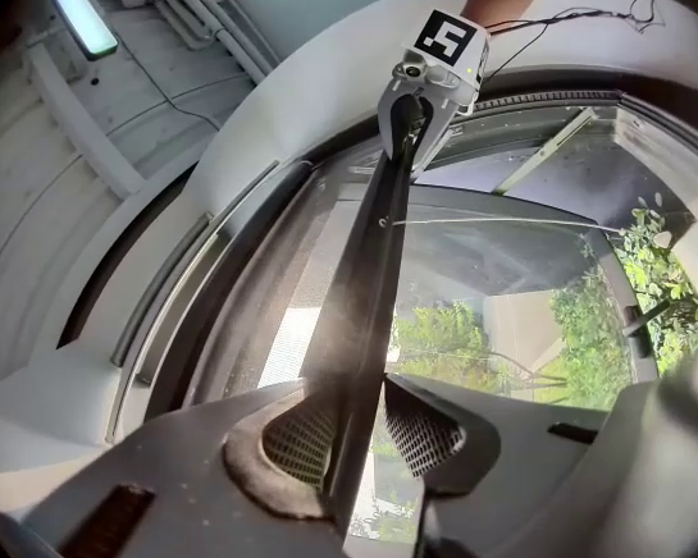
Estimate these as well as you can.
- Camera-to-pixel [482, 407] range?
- approximately 5.4 centimeters
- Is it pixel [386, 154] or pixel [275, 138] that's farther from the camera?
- pixel [275, 138]
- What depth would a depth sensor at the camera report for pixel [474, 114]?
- approximately 25.6 centimeters
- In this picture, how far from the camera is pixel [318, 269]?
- approximately 37.0 centimeters
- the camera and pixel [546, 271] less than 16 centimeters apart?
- no
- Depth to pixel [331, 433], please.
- approximately 9.3 centimeters
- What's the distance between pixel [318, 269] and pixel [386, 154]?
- approximately 23.1 centimeters
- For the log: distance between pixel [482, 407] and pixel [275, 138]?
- approximately 65.6 centimeters
